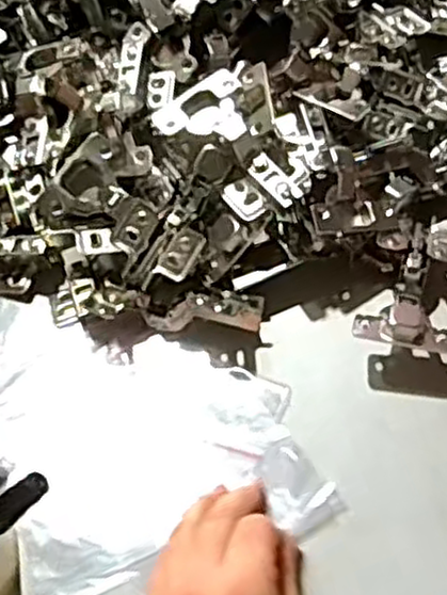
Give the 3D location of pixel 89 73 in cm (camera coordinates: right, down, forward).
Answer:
(-9.8, -16.6, 58.9)

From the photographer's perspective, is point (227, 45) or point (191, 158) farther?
point (227, 45)

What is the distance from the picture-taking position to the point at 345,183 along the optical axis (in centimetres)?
51.0

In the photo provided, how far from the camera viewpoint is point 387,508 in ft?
1.482

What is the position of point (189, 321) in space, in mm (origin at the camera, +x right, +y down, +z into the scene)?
(-21, 15, 514)

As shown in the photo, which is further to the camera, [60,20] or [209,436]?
[60,20]

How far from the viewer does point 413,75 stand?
55.7cm

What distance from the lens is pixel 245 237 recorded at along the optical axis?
0.510 meters

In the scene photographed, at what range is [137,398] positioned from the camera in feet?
1.670

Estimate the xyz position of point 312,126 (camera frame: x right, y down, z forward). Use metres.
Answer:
(0.062, -0.119, 0.539)

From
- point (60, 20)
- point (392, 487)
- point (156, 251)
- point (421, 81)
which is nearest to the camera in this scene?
point (392, 487)

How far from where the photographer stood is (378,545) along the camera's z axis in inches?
17.46

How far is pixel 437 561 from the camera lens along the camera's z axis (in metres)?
0.434

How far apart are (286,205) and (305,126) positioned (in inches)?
3.42

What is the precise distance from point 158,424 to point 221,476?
0.175 feet

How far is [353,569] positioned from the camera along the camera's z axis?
1.443 ft

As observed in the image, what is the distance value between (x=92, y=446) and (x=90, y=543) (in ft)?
0.193

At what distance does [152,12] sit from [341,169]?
7.30 inches

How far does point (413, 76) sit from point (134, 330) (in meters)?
0.270

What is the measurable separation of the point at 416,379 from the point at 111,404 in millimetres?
192

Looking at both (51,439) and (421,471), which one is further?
(51,439)

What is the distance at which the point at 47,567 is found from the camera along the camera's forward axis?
466 millimetres

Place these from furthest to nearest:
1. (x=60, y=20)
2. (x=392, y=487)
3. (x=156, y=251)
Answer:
(x=60, y=20)
(x=156, y=251)
(x=392, y=487)
